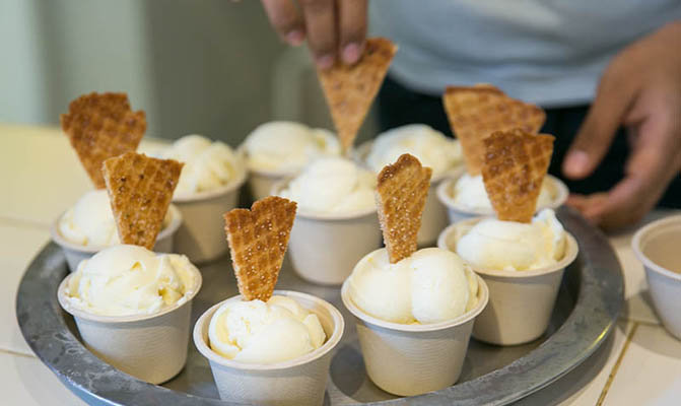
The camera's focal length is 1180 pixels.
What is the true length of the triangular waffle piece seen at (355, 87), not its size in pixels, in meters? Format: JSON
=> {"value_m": 0.078}
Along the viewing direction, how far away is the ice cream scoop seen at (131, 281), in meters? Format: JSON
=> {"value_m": 0.622}
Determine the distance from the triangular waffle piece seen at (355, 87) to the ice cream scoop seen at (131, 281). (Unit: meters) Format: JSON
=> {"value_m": 0.241}
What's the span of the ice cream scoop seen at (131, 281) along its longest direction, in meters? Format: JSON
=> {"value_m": 0.069}
